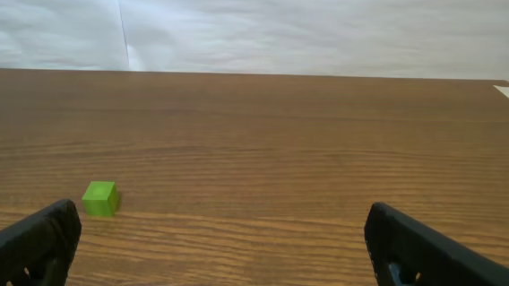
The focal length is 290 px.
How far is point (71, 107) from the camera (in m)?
0.51
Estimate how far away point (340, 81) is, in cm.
61.0
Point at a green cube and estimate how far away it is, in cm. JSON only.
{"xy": [101, 196], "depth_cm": 29.7}
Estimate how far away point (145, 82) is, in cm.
59.7
